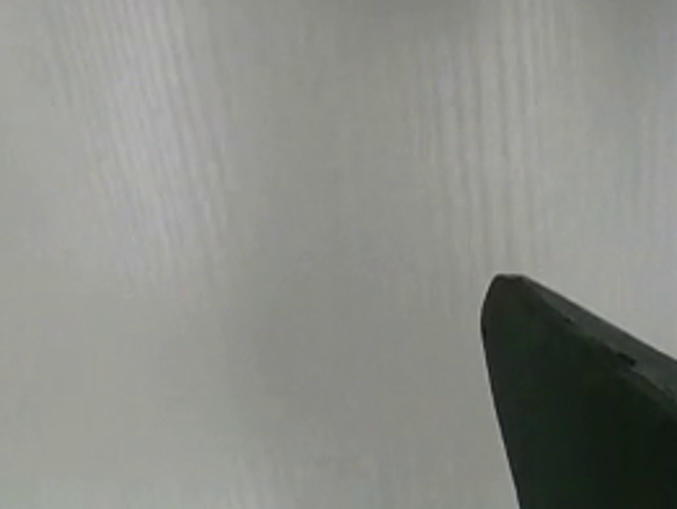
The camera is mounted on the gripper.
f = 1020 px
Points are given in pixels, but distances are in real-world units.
How far is the point at (308, 288) located from the point at (368, 456)? 52mm.
depth from camera for the point at (450, 179) 245mm.
So how far away from us is the point at (290, 40) in this picture? 241mm.
